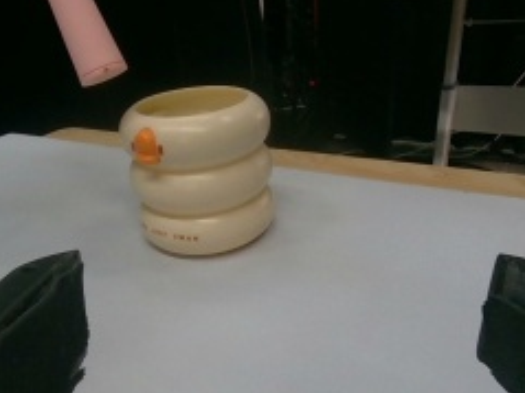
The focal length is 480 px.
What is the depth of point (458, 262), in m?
0.303
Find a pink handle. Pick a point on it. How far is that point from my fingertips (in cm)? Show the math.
Where the fingertips would meet: pixel (271, 279), depth ≈ 11.2 cm
Pink handle: pixel (97, 60), depth ≈ 28.9 cm
Ahead = object depth − fingertip depth = 28.9 − 11.2 = 17.7 cm
Right of the fingertips ≈ -9.2 cm
Down from the fingertips ≈ -12.3 cm
Total distance = √(ahead² + right² + down²) = √(17.7² + (-9.2)² + (-12.3)²) = 23.4 cm
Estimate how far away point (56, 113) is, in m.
1.124
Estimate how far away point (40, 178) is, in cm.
50.8
